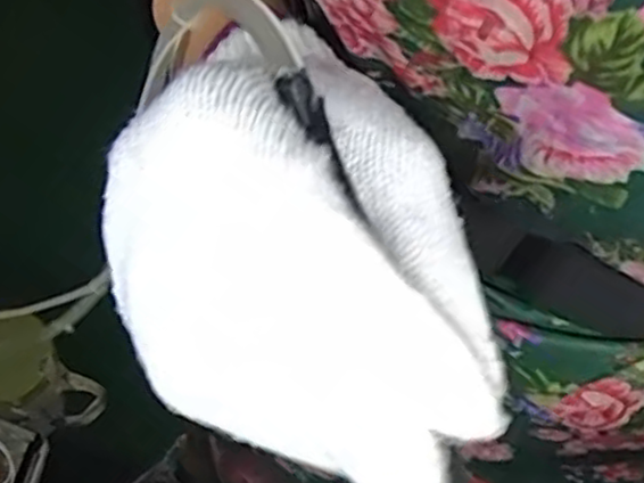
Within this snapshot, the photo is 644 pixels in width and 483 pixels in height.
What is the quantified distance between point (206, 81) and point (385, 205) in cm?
5.2

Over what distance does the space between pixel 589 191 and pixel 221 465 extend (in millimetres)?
511

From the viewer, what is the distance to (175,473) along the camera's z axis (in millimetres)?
1119

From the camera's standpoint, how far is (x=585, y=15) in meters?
0.190

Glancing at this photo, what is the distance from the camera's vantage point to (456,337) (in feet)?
0.553

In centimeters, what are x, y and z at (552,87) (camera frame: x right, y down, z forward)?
(5.9, -4.0, 21.7)

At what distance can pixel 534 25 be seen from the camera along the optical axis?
0.202m

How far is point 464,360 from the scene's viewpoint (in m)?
0.169

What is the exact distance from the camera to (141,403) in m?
1.207

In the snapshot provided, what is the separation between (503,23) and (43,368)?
1.556ft

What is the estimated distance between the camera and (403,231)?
0.632ft

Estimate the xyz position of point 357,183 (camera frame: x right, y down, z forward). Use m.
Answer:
(0.008, -0.014, 0.197)

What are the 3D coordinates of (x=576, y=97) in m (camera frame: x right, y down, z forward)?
(0.064, -0.037, 0.214)

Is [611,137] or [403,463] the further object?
[611,137]

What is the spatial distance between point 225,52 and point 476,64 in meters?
0.083

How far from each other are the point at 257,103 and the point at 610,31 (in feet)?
0.268

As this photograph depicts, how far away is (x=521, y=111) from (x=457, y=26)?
0.108ft

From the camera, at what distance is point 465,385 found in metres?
0.170

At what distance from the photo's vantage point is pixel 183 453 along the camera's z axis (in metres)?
1.126
